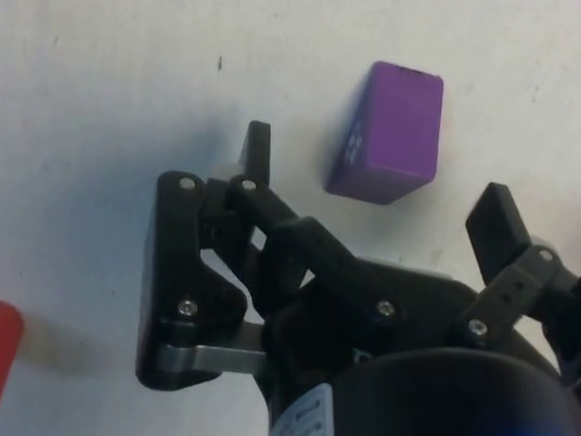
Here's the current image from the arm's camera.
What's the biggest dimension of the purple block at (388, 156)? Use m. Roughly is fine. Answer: At its longest, the purple block at (388, 156) measures roughly 0.06 metres.
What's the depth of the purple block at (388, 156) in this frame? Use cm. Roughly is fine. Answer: Seen from the camera, the purple block at (388, 156) lies at a depth of 24 centimetres.
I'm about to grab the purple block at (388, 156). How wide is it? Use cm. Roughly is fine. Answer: In reality, the purple block at (388, 156) is 3 centimetres wide.
